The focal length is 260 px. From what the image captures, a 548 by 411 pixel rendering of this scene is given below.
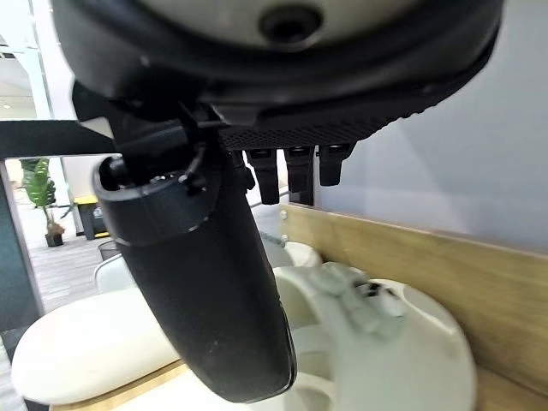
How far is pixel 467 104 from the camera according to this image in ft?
0.502

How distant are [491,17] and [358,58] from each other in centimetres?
2.2

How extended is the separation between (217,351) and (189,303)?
1.7 cm

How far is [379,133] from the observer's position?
0.206 m

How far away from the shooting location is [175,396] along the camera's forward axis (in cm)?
14.4

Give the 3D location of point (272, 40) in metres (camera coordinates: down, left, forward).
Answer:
(-0.029, 0.000, 0.043)

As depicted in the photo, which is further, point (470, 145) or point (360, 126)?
point (470, 145)

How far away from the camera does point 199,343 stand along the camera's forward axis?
0.217ft

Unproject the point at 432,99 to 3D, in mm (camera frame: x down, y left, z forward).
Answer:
(-23, -32, 53)

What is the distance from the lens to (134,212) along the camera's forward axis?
52mm

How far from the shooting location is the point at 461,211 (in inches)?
6.48

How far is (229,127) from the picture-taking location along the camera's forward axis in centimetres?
6.1

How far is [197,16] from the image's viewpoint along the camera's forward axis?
0.039 meters

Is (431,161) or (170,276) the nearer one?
(170,276)

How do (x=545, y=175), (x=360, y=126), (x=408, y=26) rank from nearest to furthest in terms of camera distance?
(x=408, y=26) < (x=360, y=126) < (x=545, y=175)

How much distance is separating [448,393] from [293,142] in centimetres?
13.9

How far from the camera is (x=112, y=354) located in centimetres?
14.7

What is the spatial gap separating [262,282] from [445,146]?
0.162m

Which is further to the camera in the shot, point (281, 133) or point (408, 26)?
point (281, 133)

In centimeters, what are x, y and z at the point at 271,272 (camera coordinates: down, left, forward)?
(1.7, 0.1, 7.4)

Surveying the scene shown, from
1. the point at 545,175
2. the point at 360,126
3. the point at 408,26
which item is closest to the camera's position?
the point at 408,26

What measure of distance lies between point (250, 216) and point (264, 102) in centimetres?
2.8

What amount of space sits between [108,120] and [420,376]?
16.2cm
